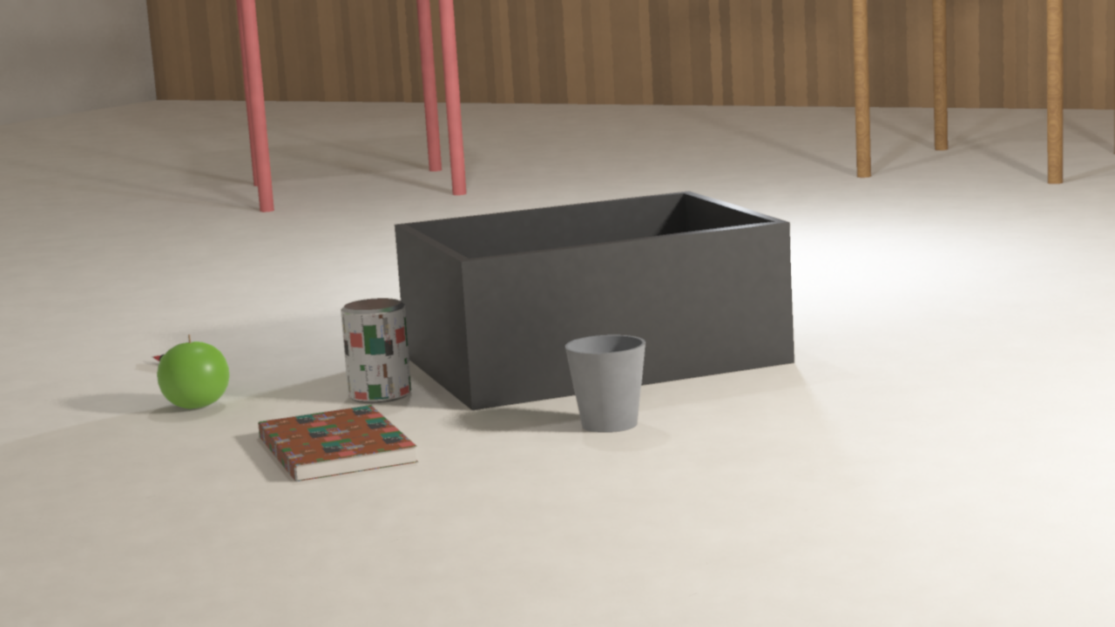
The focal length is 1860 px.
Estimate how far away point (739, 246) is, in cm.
215.2
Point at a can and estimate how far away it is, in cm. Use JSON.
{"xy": [375, 350], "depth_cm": 212.0}
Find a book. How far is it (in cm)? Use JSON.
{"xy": [336, 442], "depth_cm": 192.1}
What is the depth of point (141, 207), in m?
3.78
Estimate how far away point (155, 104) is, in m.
6.05
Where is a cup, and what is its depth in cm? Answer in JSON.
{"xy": [607, 380], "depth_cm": 193.9}
